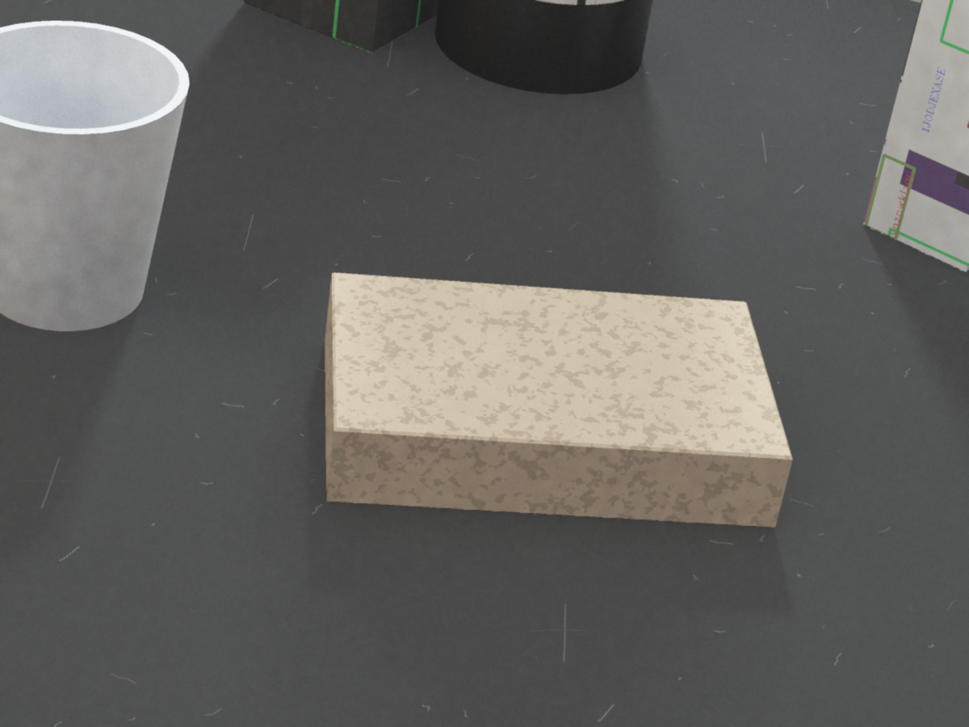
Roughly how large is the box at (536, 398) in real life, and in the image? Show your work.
True size ≈ 13.9 cm
Opposite edges: (325, 386), (778, 413)
Apparent size = √((778 - 325)² + (413 - 386)²) = 454 px
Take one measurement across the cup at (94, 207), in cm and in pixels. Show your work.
True size ≈ 9.9 cm
Opposite edges: (94, 23), (94, 328)
Apparent size = 328 - 23 = 305 px
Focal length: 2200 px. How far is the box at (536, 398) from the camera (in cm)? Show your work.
Depth = focal length × true size / apparent size = 2200 × 13.9 / 454 = 67.4 cm
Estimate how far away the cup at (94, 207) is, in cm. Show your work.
Depth = focal length × true size / apparent size = 2200 × 9.9 / 305 = 71.4 cm
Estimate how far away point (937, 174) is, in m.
0.81
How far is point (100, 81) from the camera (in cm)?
72.5
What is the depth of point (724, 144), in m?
0.88
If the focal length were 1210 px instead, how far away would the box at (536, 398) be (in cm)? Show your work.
Depth = focal length × true size / apparent size = 1210 × 13.9 / 454 = 37.0 cm
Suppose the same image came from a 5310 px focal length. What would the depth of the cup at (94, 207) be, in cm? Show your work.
Depth = focal length × true size / apparent size = 5310 × 9.9 / 305 = 172.4 cm
